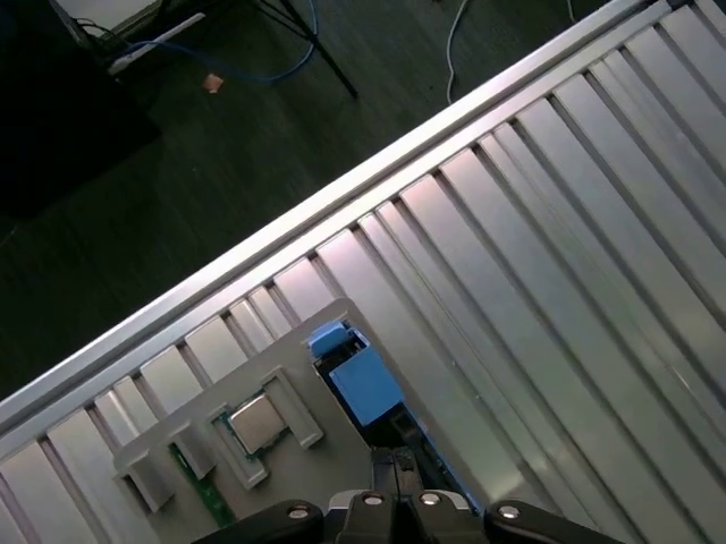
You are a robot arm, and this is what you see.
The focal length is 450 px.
(1) Quick one: the spot at pixel (256, 17) nearer the lens than the spot at pixel (221, 385)?
Options: No | Yes
Solution: No
(2) For the spot at pixel (60, 402) and the spot at pixel (609, 64), whose distance to the camera is larger?
Options: the spot at pixel (609, 64) | the spot at pixel (60, 402)
Solution: the spot at pixel (609, 64)
(3) How far is the spot at pixel (290, 218) from where the picture was taken?
Options: 719 mm | 345 mm
Solution: 345 mm
